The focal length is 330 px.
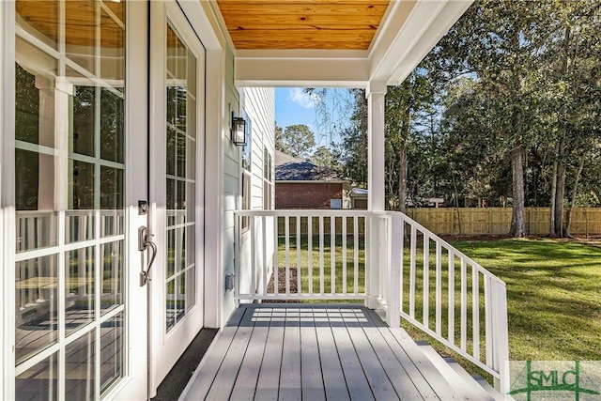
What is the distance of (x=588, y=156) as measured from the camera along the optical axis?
11094 mm

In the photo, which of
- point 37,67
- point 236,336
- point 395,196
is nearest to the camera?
point 37,67

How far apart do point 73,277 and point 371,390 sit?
163cm

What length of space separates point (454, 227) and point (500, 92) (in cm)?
505

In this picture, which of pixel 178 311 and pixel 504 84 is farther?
pixel 504 84

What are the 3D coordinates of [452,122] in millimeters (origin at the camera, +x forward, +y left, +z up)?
(11961, -5535, 2845)

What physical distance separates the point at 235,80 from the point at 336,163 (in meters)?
11.0

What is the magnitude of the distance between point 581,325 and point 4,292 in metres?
5.94

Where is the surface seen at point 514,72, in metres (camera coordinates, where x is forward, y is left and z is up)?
(10.17, -6.63, 3.96)

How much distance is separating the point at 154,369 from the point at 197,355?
56 cm

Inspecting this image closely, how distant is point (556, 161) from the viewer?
38.6 feet

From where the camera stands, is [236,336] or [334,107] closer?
[236,336]

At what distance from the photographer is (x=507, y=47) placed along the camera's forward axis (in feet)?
32.9

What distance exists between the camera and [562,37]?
10.3 m

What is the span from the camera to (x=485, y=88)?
10703 millimetres

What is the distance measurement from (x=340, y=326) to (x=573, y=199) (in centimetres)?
1320

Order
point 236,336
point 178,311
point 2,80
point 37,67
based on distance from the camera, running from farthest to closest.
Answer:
1. point 236,336
2. point 178,311
3. point 37,67
4. point 2,80

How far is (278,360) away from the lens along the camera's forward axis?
222 cm

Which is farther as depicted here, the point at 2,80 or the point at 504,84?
the point at 504,84

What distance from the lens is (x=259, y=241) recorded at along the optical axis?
6680 millimetres

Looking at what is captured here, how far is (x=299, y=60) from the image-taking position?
3326mm

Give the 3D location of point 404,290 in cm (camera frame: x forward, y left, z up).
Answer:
(619, -196, -170)

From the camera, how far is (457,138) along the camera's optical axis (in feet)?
40.0
